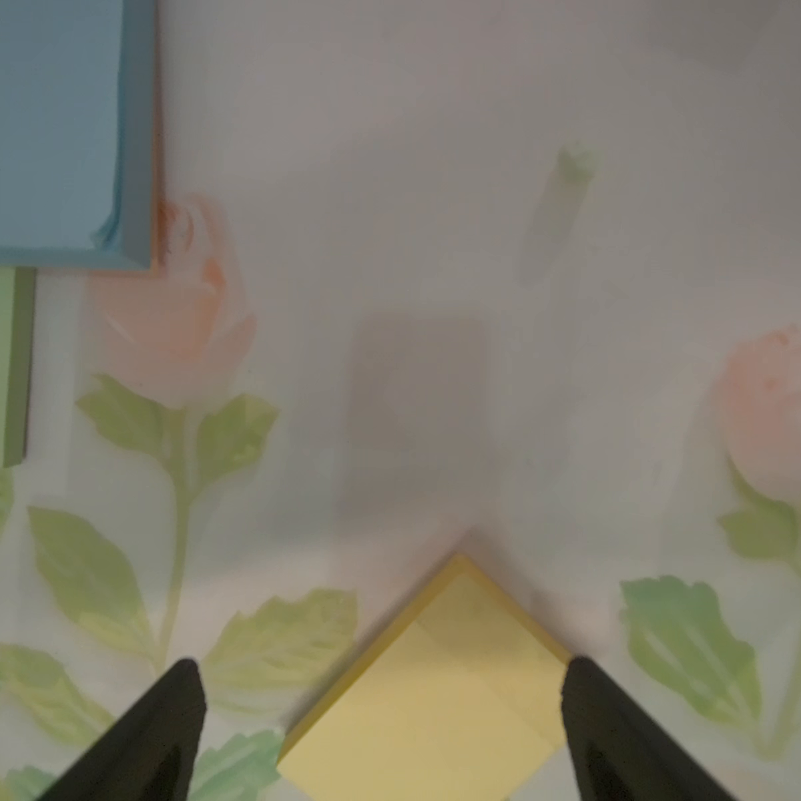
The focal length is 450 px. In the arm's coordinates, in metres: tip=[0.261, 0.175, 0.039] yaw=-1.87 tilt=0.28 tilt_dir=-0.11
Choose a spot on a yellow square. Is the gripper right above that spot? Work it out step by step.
Yellow square: at (436, 721)
Spot straight below the gripper: (392, 580)
Error right in the image ≈ 0.012 m
Error up in the image ≈ -0.037 m
Image right, in the arm's axes = (cos(yaw), sin(yaw)) = (cos(-1.87), sin(-1.87)) = (-0.295, -0.956)
Image up, in the arm's axes = (-sin(yaw), cos(yaw)) = (0.956, -0.295)
Move = error right · image right + error up · image up = 0.012 · (-0.295, -0.956) + (-0.037) · (0.956, -0.295) = (-0.039, -0.001) m
Goal = tip + move = (0.261, 0.175) + (-0.039, -0.001) = (0.222, 0.174) m
Distance to move = √((-0.039)² + (-0.001)²) = 0.039 m
Lined up (within 0.02 m)? 0.039 ≥ 0.02, so no
